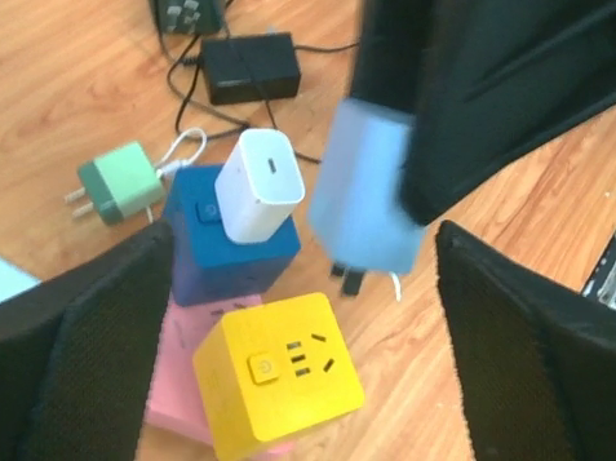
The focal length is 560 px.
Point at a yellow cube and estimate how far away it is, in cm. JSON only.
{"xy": [274, 368], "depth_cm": 25.2}
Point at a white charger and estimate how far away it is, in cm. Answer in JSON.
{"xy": [260, 181], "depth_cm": 26.1}
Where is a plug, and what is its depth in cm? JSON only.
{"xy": [119, 177], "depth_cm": 36.6}
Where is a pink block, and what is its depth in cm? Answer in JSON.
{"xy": [176, 407], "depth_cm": 28.9}
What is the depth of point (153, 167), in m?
0.401
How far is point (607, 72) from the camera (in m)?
0.146
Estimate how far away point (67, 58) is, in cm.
44.3
